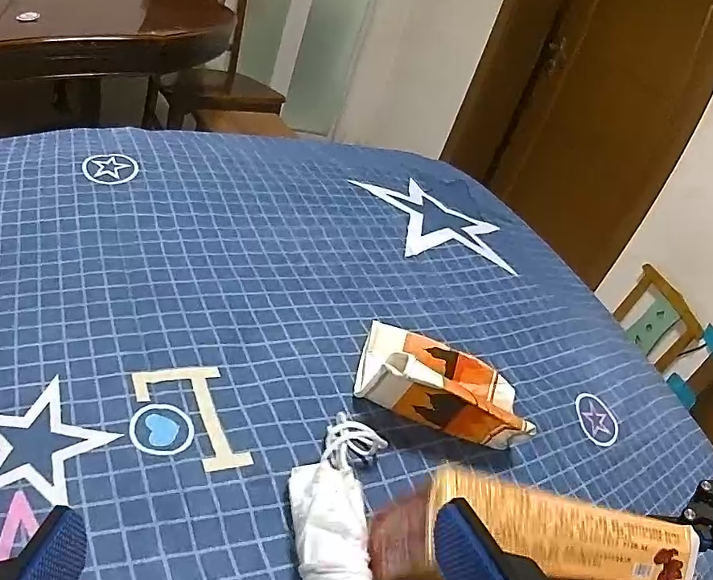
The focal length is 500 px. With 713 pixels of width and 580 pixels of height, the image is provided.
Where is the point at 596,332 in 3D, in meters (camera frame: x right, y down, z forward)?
(0.216, 0.028, 0.407)

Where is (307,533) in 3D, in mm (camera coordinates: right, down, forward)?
(-16, 88, 165)

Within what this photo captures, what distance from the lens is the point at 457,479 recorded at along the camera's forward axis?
0.148 meters

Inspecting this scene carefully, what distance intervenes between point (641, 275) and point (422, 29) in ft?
4.903

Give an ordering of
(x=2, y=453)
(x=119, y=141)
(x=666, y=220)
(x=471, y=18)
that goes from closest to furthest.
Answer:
(x=2, y=453) → (x=119, y=141) → (x=666, y=220) → (x=471, y=18)

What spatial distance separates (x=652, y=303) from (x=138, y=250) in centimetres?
151.9

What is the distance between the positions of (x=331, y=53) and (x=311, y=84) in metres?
0.198

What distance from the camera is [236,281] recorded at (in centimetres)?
28.6

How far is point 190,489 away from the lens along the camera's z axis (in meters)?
0.176

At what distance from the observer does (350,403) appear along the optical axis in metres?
0.243

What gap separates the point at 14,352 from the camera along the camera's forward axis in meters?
0.194

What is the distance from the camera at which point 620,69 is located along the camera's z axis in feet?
5.416

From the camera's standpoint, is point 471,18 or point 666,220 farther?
point 471,18

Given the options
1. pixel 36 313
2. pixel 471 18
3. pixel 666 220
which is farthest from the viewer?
pixel 471 18

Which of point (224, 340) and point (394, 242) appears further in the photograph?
point (394, 242)

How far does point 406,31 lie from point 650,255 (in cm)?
156.6

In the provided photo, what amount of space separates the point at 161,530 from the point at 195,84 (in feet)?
5.917

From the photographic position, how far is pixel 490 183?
2322 millimetres

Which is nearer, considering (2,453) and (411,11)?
(2,453)

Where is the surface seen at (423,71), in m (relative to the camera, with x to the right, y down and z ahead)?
(0.351, -1.044, 2.197)

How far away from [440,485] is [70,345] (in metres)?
0.180

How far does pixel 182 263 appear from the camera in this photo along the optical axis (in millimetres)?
284

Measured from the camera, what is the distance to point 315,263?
32.6 cm
